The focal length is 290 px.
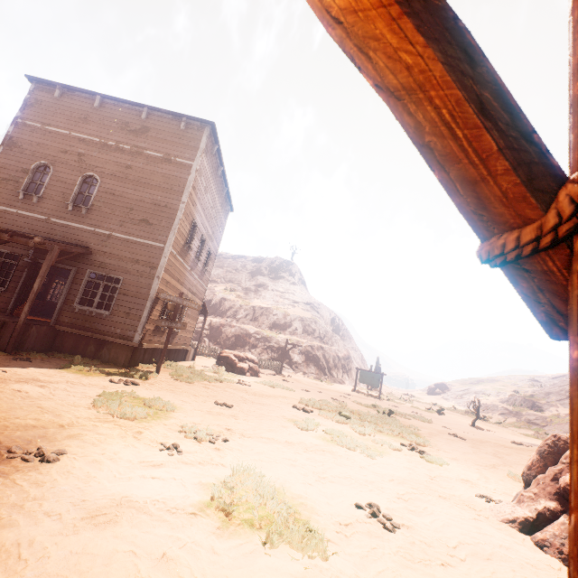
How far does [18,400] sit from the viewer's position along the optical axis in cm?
525

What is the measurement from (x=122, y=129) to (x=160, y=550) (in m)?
15.4

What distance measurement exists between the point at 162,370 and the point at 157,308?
8.59 feet

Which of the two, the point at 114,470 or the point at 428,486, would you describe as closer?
the point at 114,470

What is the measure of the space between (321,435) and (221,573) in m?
5.85

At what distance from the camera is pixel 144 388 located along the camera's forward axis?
8445mm

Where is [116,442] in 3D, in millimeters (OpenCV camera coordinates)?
(-2670, 2363, 4461)

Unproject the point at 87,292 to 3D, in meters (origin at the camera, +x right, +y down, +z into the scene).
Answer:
(-7.99, 0.13, 11.44)

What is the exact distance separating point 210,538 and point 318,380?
24.7 metres

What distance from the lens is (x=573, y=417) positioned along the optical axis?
45cm

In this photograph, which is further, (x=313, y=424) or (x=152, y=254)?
(x=152, y=254)

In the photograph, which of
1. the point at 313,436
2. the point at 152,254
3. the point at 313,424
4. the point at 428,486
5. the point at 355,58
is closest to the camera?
the point at 355,58

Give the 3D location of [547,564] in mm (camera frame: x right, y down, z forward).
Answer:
(3336, 3546, 3727)

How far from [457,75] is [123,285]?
42.4 ft

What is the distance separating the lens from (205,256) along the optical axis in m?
17.6

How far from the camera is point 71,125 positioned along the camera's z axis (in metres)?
12.7

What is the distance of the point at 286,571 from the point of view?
2609 mm

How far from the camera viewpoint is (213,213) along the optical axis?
1712 centimetres

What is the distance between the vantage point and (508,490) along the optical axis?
6.69m

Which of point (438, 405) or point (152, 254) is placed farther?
point (438, 405)

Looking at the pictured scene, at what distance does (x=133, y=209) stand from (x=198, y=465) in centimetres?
1113

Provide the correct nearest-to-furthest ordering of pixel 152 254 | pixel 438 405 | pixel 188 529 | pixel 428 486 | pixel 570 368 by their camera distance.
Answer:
pixel 570 368
pixel 188 529
pixel 428 486
pixel 152 254
pixel 438 405

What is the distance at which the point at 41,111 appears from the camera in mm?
12742
